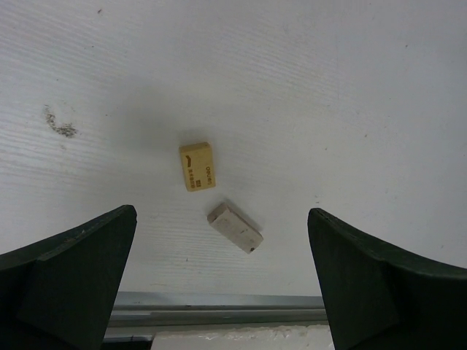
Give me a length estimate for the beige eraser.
34 millimeters
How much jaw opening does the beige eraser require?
22 millimeters
